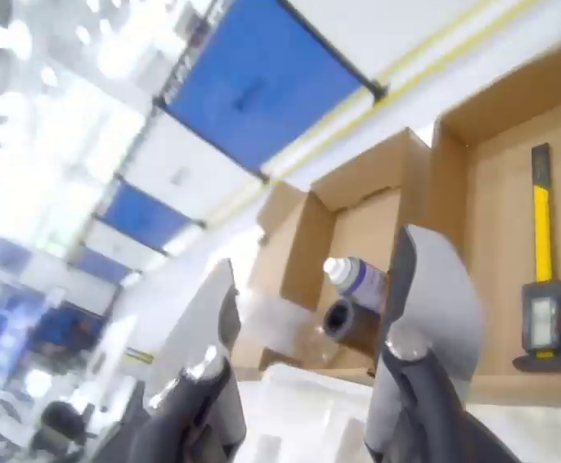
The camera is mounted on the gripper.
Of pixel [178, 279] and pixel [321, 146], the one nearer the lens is pixel [321, 146].
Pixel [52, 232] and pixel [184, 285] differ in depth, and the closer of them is pixel [184, 285].
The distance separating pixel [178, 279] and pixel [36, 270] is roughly 1.73 m.
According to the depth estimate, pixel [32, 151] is 4.28 m from the camera.
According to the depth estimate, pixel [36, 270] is 4.70 m from the camera.
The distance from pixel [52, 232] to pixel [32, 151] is 1.01 m.
